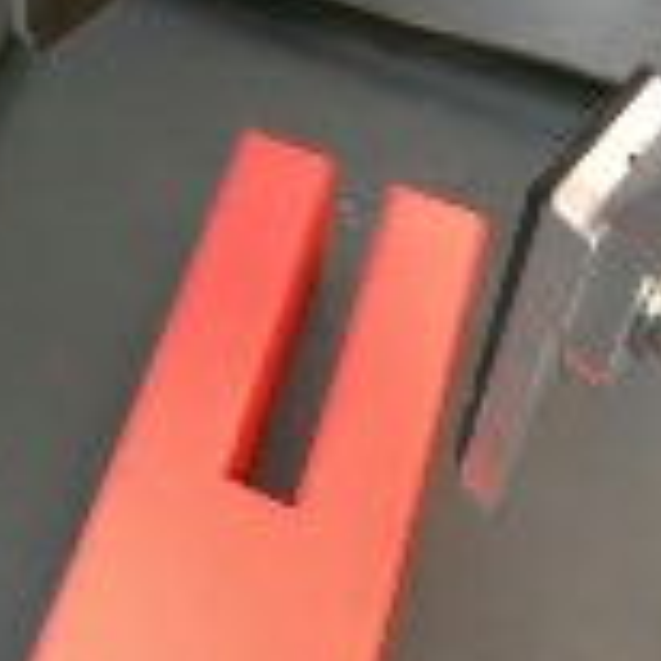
Question: Range to the spot at [291, 266]?
Answer: 240 mm

Question: Range to the spot at [446, 465]?
Answer: 246 mm

Question: Range to the spot at [163, 420]?
Answer: 215 mm

Question: Range to the spot at [221, 291]?
Answer: 233 mm

